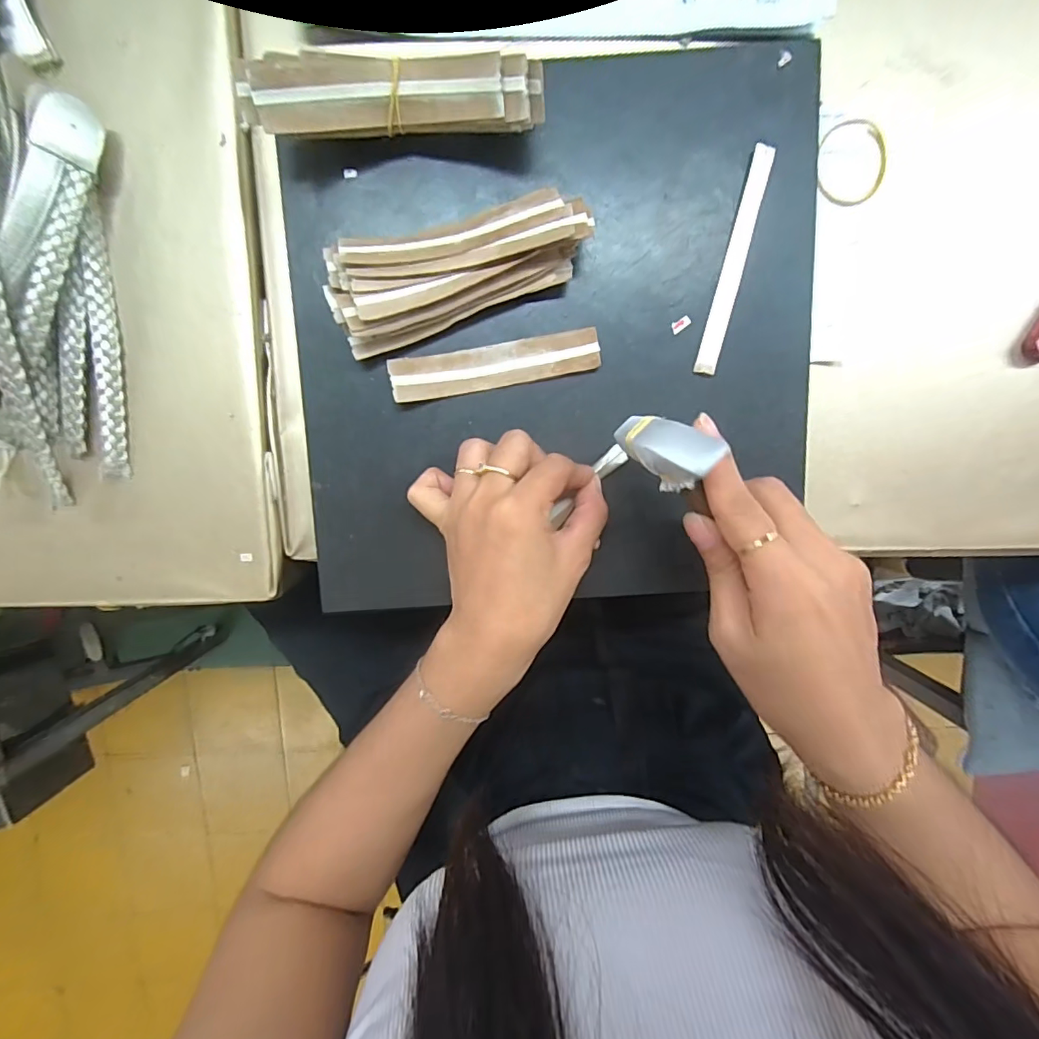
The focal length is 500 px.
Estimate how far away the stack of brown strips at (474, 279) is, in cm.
27.0
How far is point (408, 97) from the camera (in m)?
0.235
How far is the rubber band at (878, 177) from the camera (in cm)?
29.6
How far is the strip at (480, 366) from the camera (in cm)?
28.9
